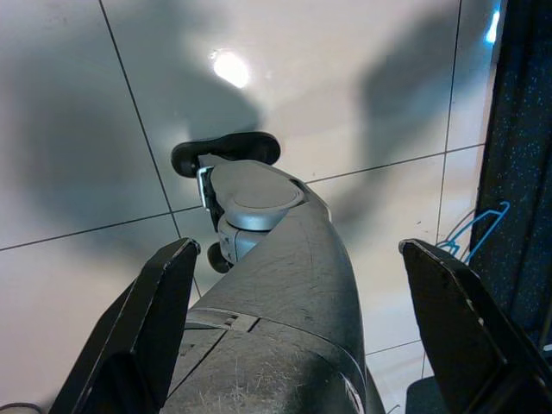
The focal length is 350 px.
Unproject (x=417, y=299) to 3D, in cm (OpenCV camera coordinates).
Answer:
(4.2, 2.8, 10.5)

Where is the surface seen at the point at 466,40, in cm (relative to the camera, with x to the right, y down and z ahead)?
(30.1, -26.9, 55.7)

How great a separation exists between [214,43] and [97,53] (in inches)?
6.36

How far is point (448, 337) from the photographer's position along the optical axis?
8.5 cm

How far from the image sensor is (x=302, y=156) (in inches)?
23.68

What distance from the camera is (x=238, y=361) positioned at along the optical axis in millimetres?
108

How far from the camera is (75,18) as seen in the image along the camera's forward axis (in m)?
0.457

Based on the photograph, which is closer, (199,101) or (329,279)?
(329,279)

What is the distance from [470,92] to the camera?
0.602m

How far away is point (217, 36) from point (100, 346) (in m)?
0.508

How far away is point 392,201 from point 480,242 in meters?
0.236

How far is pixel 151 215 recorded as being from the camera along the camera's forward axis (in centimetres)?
59.6

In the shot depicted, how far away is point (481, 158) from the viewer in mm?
667

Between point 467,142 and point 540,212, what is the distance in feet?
0.786

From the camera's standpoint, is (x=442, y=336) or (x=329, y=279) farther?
(x=329, y=279)

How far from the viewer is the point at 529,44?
56.1 centimetres

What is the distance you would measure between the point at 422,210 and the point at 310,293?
0.621 metres

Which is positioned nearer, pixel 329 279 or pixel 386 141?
pixel 329 279

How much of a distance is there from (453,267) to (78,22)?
550mm

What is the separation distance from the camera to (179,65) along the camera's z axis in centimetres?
50.5

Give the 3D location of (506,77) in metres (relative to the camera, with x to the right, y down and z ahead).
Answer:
(0.386, -0.222, 0.587)

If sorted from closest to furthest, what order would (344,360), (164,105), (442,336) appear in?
(442,336)
(344,360)
(164,105)

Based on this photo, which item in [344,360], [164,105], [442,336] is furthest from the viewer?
[164,105]
